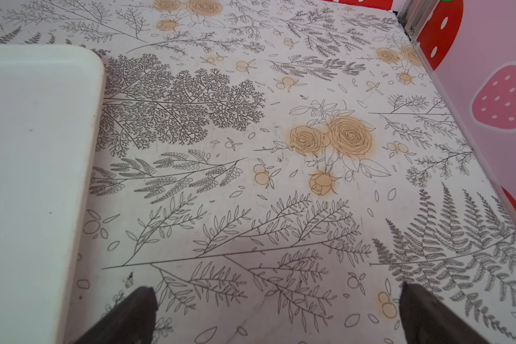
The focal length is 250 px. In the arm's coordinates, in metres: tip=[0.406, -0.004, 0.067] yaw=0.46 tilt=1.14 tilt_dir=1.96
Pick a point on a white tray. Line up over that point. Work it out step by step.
White tray: pixel (11, 101)
Going straight down, the gripper lands at: (262, 324)
Gap right in the image ≈ -0.191 m
Gap up in the image ≈ 0.122 m
Image right, in the arm's axes = (cos(yaw), sin(yaw)) = (cos(0.46), sin(0.46)) = (0.896, 0.444)
Image up, in the arm's axes = (-sin(yaw), cos(yaw)) = (-0.444, 0.896)
Move = gap right · image right + gap up · image up = -0.191 · (0.896, 0.444) + 0.122 · (-0.444, 0.896) = (-0.225, 0.025) m
New position = tip + move = (0.406, -0.004) + (-0.225, 0.025) = (0.181, 0.021) m
Distance to move = √((-0.225)² + 0.025²) = 0.226 m
Lined up before moving (within 0.02 m)? 0.226 ≥ 0.02, so no
